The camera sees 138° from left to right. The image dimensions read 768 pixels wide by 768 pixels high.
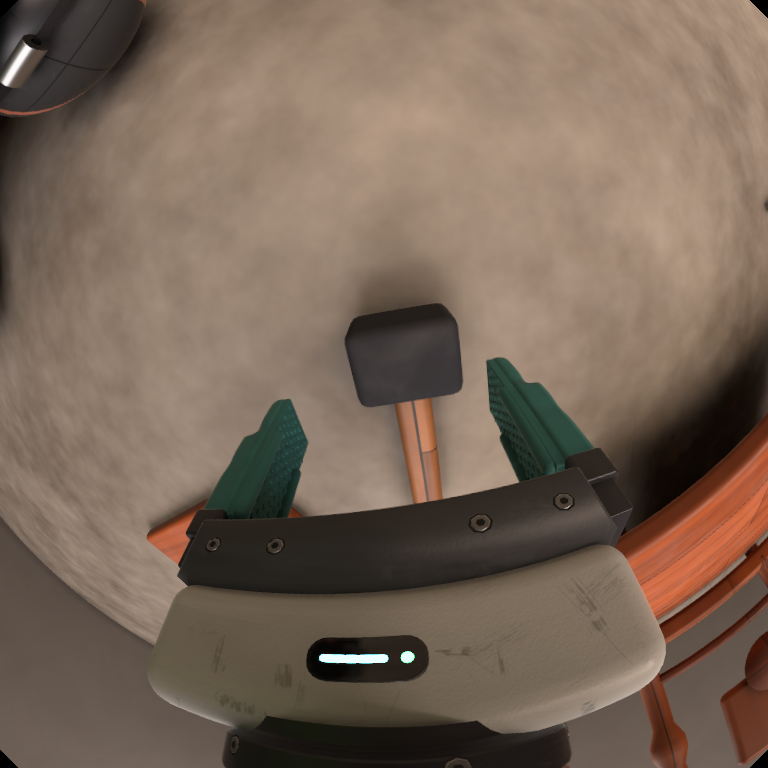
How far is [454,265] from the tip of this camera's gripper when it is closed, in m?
0.13

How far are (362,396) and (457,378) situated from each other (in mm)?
63

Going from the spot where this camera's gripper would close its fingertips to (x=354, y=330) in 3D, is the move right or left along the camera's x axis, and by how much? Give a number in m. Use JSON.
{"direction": "left", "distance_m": 0.022}

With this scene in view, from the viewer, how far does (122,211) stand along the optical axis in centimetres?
19.3

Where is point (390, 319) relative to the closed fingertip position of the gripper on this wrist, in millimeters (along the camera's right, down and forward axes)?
(1, -51, 48)

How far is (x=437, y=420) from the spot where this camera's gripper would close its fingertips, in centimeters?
14.2

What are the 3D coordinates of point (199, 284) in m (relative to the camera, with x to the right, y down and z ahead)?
(-0.155, -0.084, 0.229)

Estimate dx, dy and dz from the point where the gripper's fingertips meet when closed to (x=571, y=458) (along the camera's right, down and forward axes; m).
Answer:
(0.046, 0.010, -0.080)

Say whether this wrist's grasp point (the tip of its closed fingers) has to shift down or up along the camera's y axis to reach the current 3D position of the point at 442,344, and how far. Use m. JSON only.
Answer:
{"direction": "up", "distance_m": 0.034}

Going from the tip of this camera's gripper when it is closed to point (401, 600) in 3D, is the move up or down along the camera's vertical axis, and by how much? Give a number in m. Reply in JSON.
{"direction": "down", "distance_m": 0.026}

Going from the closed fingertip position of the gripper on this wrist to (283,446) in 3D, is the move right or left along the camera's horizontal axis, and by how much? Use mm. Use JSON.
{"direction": "left", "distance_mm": 47}

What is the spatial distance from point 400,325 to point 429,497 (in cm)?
18.1

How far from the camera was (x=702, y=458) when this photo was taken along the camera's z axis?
12.84 inches

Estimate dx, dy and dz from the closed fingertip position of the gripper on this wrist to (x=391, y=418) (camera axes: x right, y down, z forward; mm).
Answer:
(3, 21, 132)

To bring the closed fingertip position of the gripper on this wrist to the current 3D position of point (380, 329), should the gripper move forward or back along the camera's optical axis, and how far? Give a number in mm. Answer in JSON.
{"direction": "forward", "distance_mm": 37}

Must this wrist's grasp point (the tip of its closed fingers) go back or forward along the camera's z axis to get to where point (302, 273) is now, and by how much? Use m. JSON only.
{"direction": "forward", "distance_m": 0.075}

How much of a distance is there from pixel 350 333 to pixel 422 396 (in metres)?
0.06

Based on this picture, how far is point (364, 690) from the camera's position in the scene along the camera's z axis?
0.03 meters

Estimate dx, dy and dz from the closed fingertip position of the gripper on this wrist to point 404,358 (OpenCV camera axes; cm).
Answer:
(0.9, -2.5, 4.1)

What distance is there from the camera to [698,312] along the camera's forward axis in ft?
0.74
